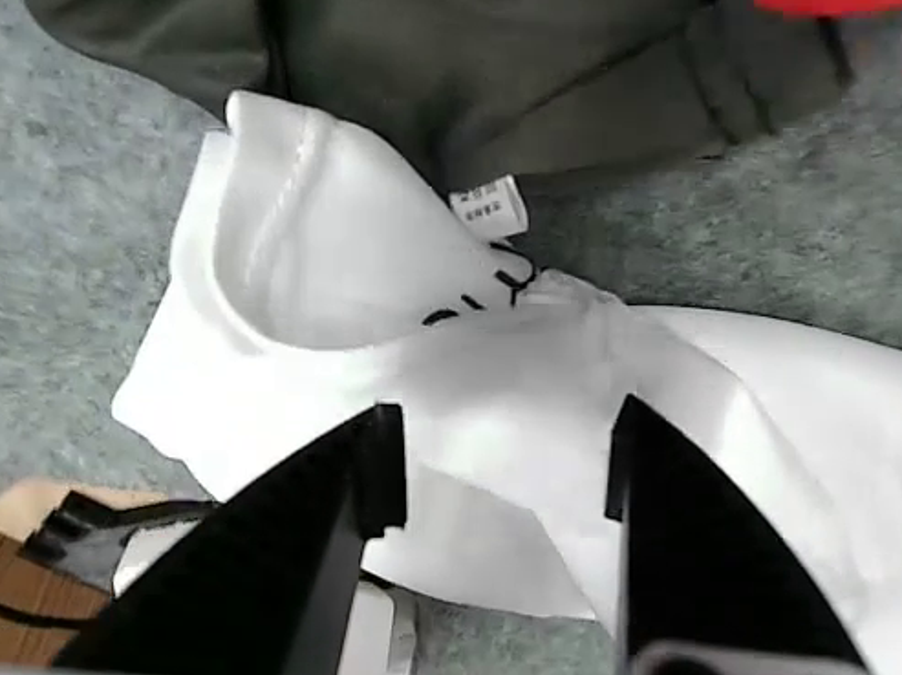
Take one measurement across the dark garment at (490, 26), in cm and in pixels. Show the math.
Actual size ≈ 13.3 cm
Opposite edges: (44, 26), (829, 26)
Apparent size = 829 - 44 = 785 px
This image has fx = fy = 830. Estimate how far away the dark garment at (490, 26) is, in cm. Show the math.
Depth = focal length × actual size / apparent size = 830 × 13.3 / 785 = 14.1 cm
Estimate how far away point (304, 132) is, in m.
0.164
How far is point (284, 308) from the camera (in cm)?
17.2
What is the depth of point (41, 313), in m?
0.205
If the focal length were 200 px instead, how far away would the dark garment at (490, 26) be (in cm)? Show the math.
Depth = focal length × actual size / apparent size = 200 × 13.3 / 785 = 3.4 cm
